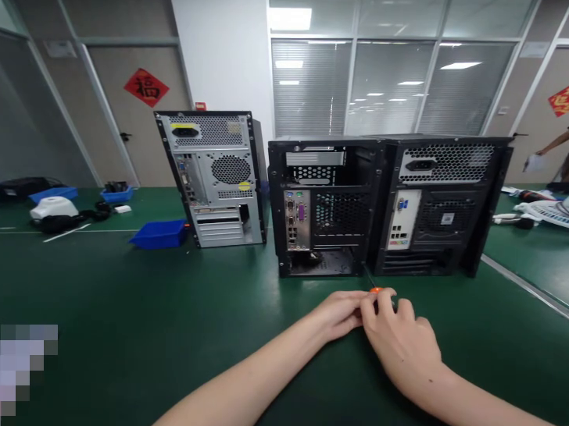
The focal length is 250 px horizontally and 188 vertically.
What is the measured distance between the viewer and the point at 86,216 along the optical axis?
925 mm

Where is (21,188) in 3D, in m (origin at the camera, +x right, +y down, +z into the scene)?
(-1.201, -0.144, 1.203)

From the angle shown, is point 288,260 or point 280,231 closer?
point 280,231

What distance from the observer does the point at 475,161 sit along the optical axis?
371mm

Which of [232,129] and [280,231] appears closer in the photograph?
[280,231]

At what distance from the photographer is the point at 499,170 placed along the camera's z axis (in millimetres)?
370

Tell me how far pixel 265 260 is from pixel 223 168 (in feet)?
1.031

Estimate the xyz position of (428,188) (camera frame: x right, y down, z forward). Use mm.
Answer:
(240, -54, 398)

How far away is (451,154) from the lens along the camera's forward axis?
1.201ft

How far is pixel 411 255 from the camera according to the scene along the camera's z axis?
47.4cm

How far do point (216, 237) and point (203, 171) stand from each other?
0.224 m

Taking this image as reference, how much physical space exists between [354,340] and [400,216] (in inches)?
10.75

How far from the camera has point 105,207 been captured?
977 mm

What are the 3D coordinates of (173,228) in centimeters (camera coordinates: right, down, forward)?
(-29.3, 5.6, 67.0)

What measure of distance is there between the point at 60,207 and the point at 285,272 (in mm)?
940

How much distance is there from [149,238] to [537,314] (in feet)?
2.732

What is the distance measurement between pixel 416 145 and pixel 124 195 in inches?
48.31

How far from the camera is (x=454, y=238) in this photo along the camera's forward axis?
1.445 feet

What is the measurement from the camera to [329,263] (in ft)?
1.833

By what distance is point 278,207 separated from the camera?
419 mm
